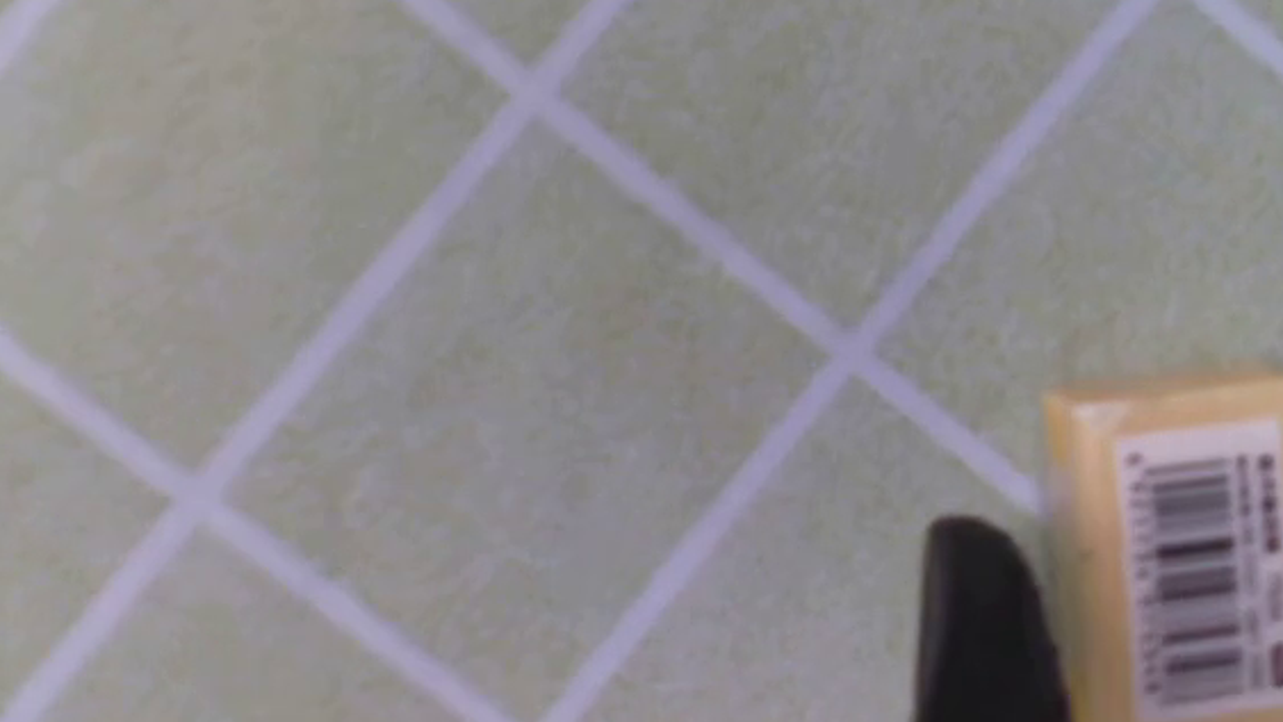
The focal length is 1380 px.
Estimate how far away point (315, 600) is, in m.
0.134
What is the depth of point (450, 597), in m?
0.135
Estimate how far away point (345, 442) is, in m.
0.134
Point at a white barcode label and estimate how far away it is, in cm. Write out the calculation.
Pixel: (1204, 495)
Opposite edges: (1199, 429), (1220, 713)
Span in the image = √((1220 - 1199)² + (713 - 429)²) = 285 px
Physical span ≈ 2.6 cm
Depth = focal length × physical span / span in the image = 1380 × 2.6 / 285 = 12.6 cm
